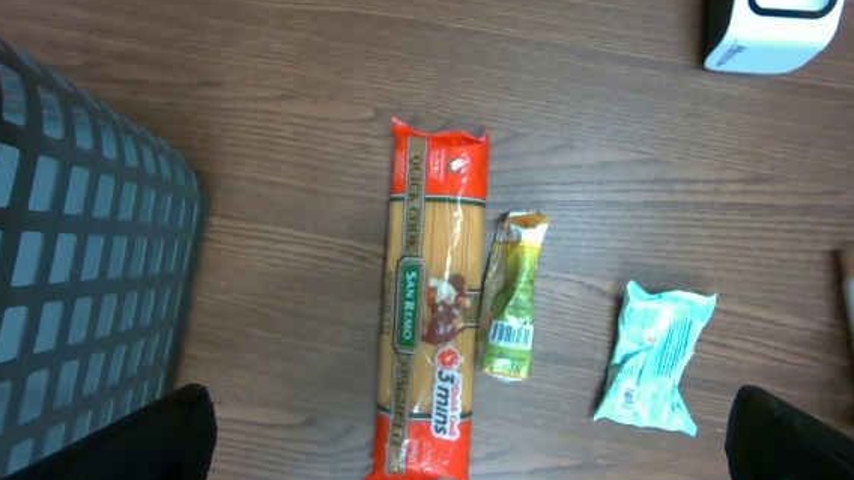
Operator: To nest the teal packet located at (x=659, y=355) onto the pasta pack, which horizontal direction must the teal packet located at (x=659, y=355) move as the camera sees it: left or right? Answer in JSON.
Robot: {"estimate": "left"}
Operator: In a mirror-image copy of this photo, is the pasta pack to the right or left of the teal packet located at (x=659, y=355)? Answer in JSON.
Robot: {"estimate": "right"}
